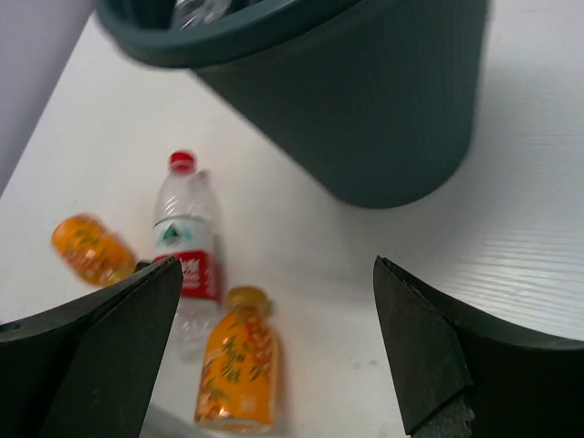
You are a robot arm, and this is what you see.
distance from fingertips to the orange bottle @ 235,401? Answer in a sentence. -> I estimate 17.2 centimeters.
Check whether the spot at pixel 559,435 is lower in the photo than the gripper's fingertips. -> Yes.
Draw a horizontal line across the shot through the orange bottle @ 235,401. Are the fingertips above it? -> Yes.
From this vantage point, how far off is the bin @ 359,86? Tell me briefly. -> Roughly 17.3 centimeters.
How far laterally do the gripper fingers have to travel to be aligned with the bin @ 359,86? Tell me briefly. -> Best guess: 3.9 centimeters to the right.
